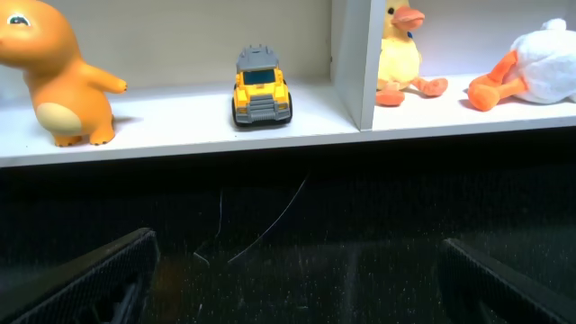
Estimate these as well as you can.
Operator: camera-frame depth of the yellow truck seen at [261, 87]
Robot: 12.1 inches
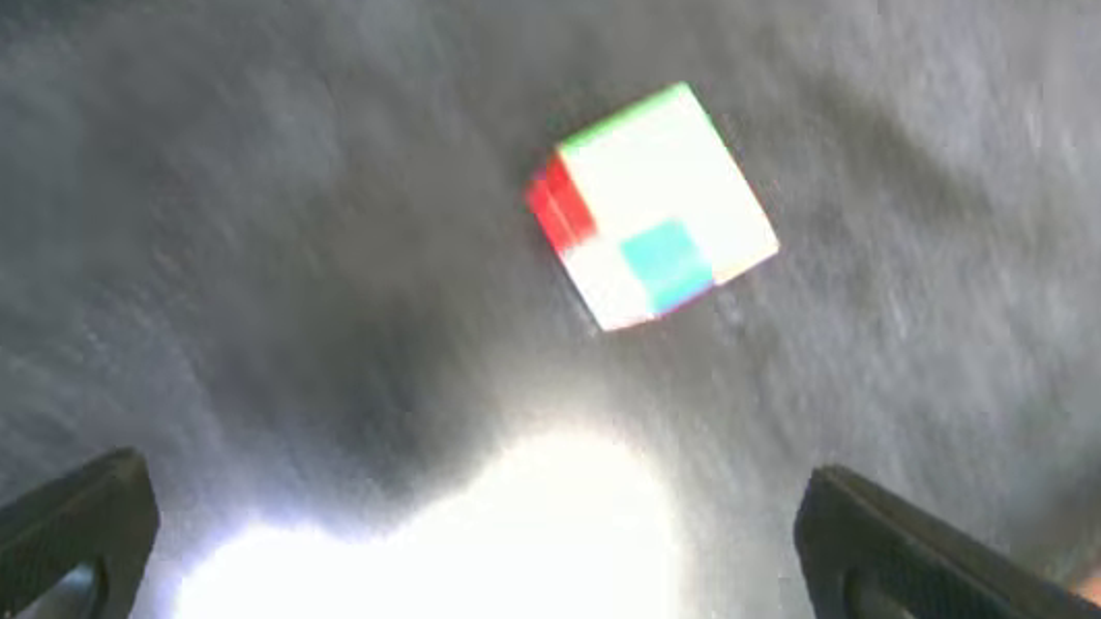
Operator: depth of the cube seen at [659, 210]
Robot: 8.3 inches
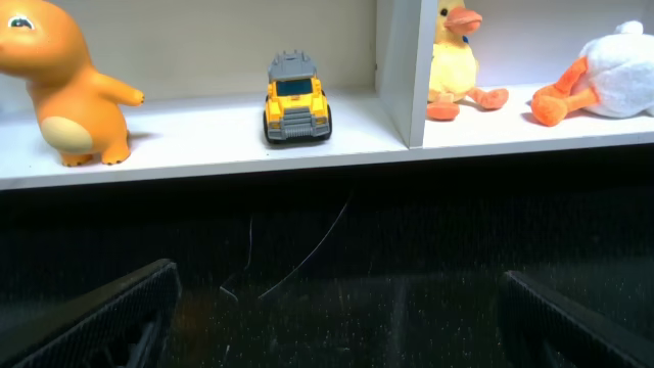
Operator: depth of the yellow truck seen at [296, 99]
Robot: 12.1 inches
